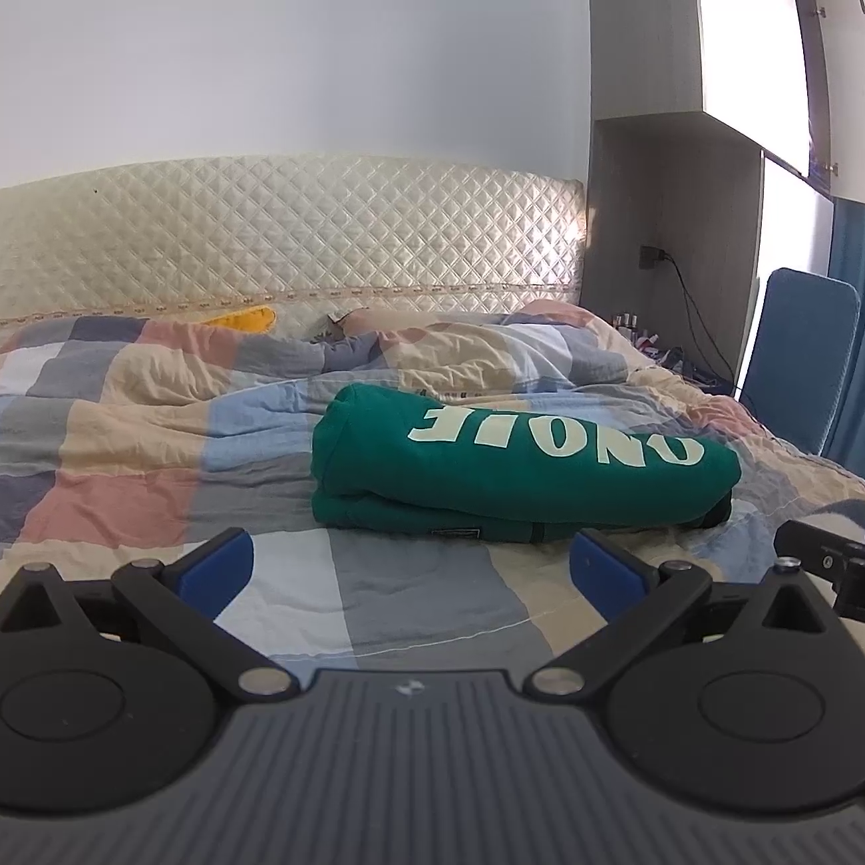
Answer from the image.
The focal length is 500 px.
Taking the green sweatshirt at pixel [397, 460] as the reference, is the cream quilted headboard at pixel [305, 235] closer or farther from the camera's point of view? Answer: farther
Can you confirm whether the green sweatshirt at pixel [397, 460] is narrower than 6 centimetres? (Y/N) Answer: N
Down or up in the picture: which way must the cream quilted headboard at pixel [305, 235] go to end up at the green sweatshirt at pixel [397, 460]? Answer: down
